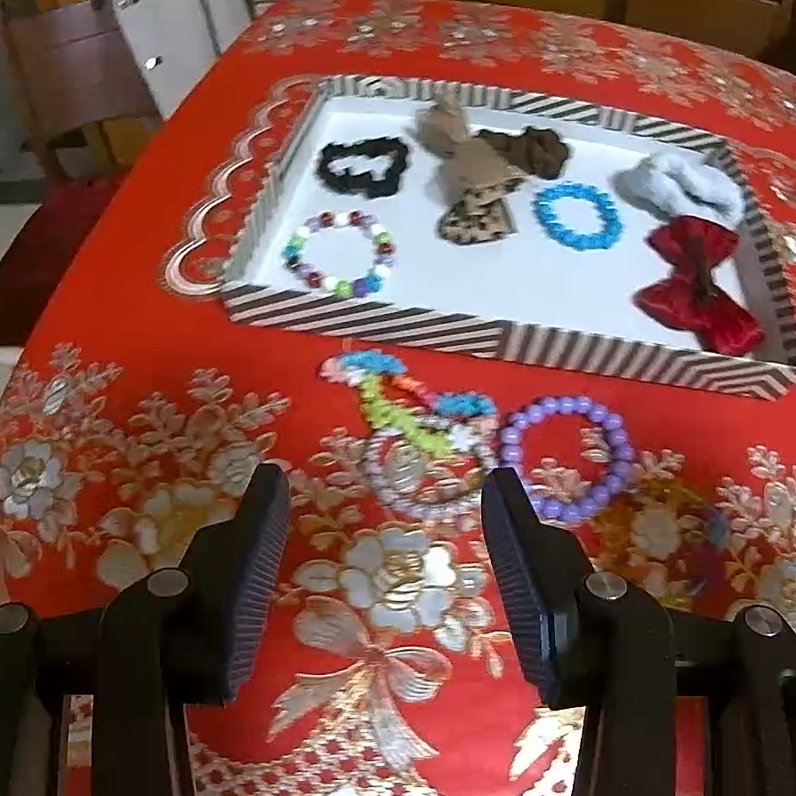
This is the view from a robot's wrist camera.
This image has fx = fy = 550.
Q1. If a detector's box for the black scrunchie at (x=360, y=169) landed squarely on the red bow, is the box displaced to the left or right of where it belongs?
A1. right

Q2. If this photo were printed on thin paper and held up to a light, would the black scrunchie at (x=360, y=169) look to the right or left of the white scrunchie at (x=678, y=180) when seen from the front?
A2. left

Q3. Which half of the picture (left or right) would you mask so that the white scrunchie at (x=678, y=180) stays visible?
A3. left

